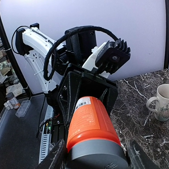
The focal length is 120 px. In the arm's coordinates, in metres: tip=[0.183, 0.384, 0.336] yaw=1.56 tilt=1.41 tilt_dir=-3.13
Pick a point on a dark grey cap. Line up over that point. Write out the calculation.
Dark grey cap: at (96, 157)
Spot straight below the gripper: (96, 146)
Offset right in the image ≈ 0.001 m
Offset up in the image ≈ -0.016 m
Image right, in the arm's axes = (cos(yaw), sin(yaw)) = (cos(1.56), sin(1.56)) = (0.011, 1.000)
Image up, in the arm's axes = (-sin(yaw), cos(yaw)) = (-1.000, 0.011)
Move = offset right × image right + offset up × image up = 0.001 × (0.011, 1.000) + (-0.016) × (-1.000, 0.011) = (0.016, 0.001) m
New position = tip + move = (0.183, 0.384) + (0.016, 0.001) = (0.199, 0.385) m
Distance to move = √(0.016² + 0.001²) = 0.016 m
Lined up before moving (within 0.02 m)? 0.016 < 0.02, so yes
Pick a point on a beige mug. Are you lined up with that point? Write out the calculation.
Beige mug: at (166, 102)
Spot straight below the gripper: (96, 146)
Offset right in the image ≈ 0.221 m
Offset up in the image ≈ 0.226 m
Image right, in the arm's axes = (cos(yaw), sin(yaw)) = (cos(1.56), sin(1.56)) = (0.011, 1.000)
Image up, in the arm's axes = (-sin(yaw), cos(yaw)) = (-1.000, 0.011)
Move = offset right × image right + offset up × image up = 0.221 × (0.011, 1.000) + 0.226 × (-1.000, 0.011) = (-0.224, 0.223) m
New position = tip + move = (0.183, 0.384) + (-0.224, 0.223) = (-0.041, 0.607) m
Distance to move = √((-0.224)² + 0.223²) = 0.316 m
Lined up (within 0.02 m)? 0.316 ≥ 0.02, so no
